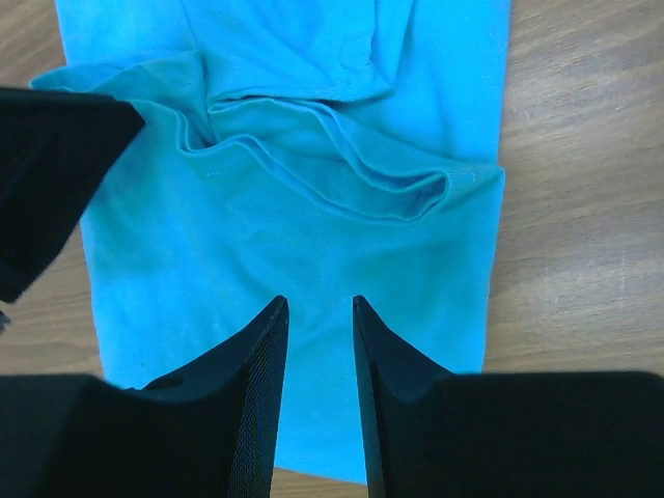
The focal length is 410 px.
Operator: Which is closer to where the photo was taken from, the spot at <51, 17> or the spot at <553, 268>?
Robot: That's the spot at <553, 268>.
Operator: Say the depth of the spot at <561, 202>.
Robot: Depth: 16.3 centimeters.
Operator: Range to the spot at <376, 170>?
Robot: Roughly 15.3 centimeters.
